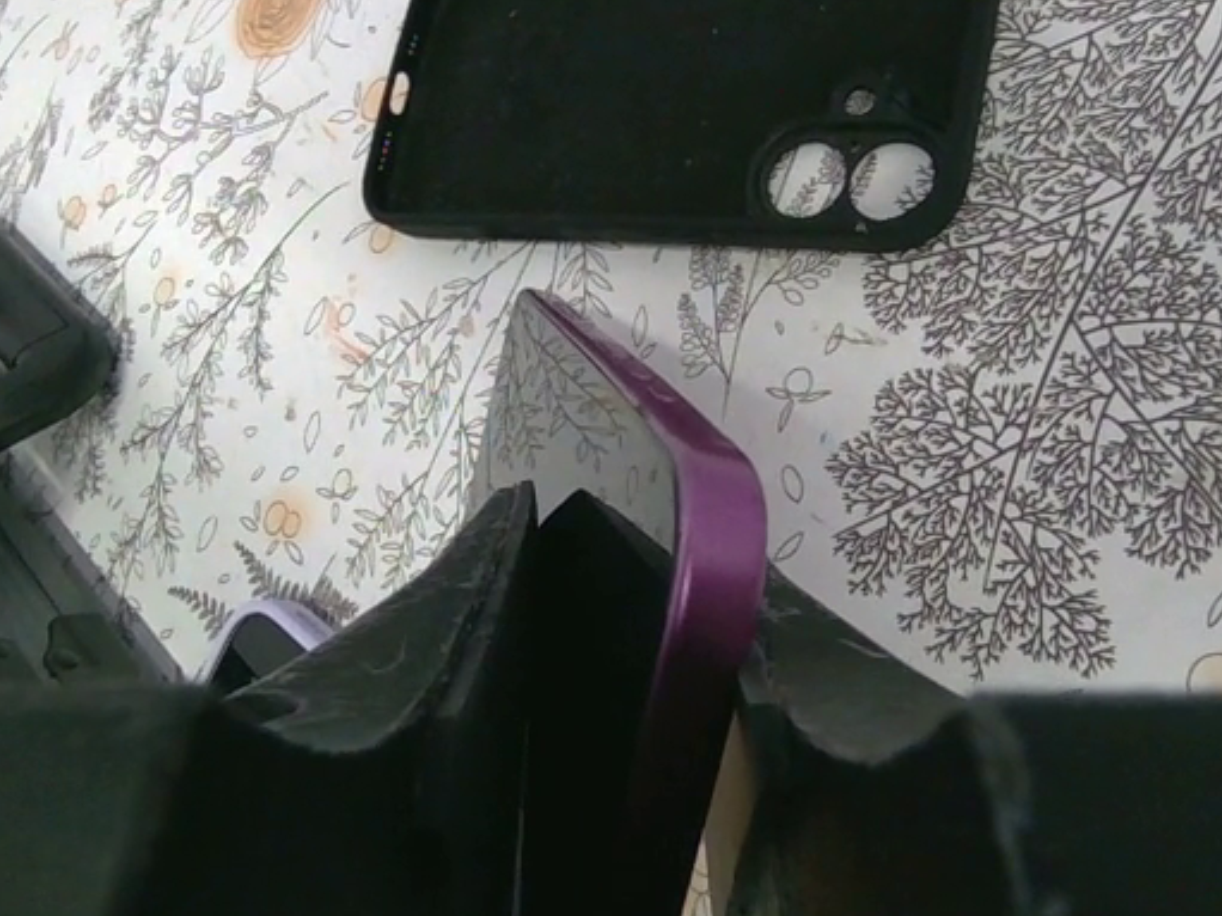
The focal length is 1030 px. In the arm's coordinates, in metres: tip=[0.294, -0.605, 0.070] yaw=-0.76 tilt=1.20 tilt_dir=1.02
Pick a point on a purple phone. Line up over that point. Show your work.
Purple phone: pixel (649, 493)
Spot straight below the gripper: (766, 556)
Offset right in the image ≈ 0.028 m (measured parallel to the ground, though from here the point appears left of the landing spot)
Offset up in the image ≈ -0.006 m (measured parallel to the ground, though from here the point appears above the landing spot)
Image right, in the arm's axes = (cos(yaw), sin(yaw)) = (cos(-0.76), sin(-0.76)) = (0.725, -0.689)
Image up, in the arm's axes = (-sin(yaw), cos(yaw)) = (0.689, 0.725)
Move = offset right * image right + offset up * image up = 0.028 * (0.725, -0.689) + (-0.006) * (0.689, 0.725) = (0.016, -0.024) m
New position = tip + move = (0.294, -0.605) + (0.016, -0.024) = (0.310, -0.629) m
Distance to move = sqrt(0.016^2 + (-0.024)^2) = 0.029 m
Lined up before moving (within 0.02 m)? 0.029 >= 0.02, so no
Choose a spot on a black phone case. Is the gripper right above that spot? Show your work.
Black phone case: pixel (634, 53)
Spot straight below the gripper: (766, 556)
Offset right in the image ≈ -0.025 m
Offset up in the image ≈ 0.115 m
Image right, in the arm's axes = (cos(yaw), sin(yaw)) = (cos(-0.76), sin(-0.76)) = (0.725, -0.689)
Image up, in the arm's axes = (-sin(yaw), cos(yaw)) = (0.689, 0.725)
Move = offset right * image right + offset up * image up = -0.025 * (0.725, -0.689) + 0.115 * (0.689, 0.725) = (0.061, 0.101) m
New position = tip + move = (0.294, -0.605) + (0.061, 0.101) = (0.355, -0.504) m
Distance to move = sqrt(0.061^2 + 0.101^2) = 0.118 m
Lined up (within 0.02 m)? 0.118 >= 0.02, so no
